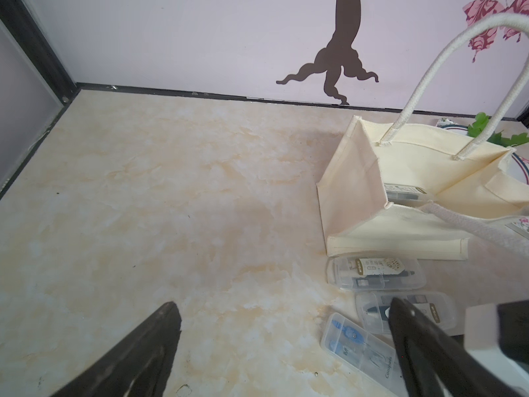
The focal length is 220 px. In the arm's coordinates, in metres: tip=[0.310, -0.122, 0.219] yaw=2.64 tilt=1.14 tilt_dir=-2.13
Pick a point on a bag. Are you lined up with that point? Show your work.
Bag: at (423, 156)
Where the gripper would land if it went straight down: (259, 354)
Offset right in the image ~ 0.225 m
Offset up in the image ~ 0.222 m
Image right, in the arm's axes = (cos(yaw), sin(yaw)) = (cos(2.64), sin(2.64)) = (-0.877, 0.481)
Image up, in the arm's axes = (-sin(yaw), cos(yaw)) = (-0.481, -0.877)
Move = offset right * image right + offset up * image up = 0.225 * (-0.877, 0.481) + 0.222 * (-0.481, -0.877) = (-0.304, -0.086) m
Goal = tip + move = (0.310, -0.122) + (-0.304, -0.086) = (0.006, -0.208) m
Distance to move = sqrt((-0.304)**2 + (-0.086)**2) = 0.316 m
Lined up (within 0.02 m)? 0.316 >= 0.02, so no
